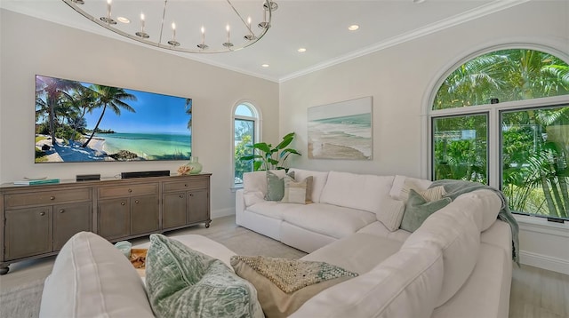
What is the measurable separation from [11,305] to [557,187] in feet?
17.4

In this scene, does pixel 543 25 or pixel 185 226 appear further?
pixel 185 226

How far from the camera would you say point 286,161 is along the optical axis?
215 inches

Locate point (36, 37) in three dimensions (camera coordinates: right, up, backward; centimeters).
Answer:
(-298, 146, -288)

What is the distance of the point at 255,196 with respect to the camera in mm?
3863

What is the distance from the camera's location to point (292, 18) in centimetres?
300

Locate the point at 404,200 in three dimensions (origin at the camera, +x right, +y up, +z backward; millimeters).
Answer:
(1310, -453, -2627)

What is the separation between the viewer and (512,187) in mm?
2869

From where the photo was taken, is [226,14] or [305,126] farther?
[305,126]

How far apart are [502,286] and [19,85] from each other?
458 centimetres

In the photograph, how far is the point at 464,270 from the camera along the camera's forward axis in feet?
3.11

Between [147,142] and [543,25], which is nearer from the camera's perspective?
[543,25]

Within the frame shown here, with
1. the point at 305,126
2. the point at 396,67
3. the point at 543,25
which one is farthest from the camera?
the point at 305,126

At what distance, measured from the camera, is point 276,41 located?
3.62m

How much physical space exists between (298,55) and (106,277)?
4180 mm

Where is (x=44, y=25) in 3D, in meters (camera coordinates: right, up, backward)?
(-2.92, 1.63, -2.92)

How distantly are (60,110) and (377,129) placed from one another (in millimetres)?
4351

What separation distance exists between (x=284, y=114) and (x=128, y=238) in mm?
3729

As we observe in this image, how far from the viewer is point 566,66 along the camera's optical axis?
8.13 ft

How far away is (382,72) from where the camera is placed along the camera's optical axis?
379 cm

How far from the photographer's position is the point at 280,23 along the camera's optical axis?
10.2 ft

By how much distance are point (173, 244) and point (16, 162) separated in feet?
10.8

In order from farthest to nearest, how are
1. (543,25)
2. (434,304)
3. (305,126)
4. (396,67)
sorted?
(305,126) > (396,67) > (543,25) > (434,304)
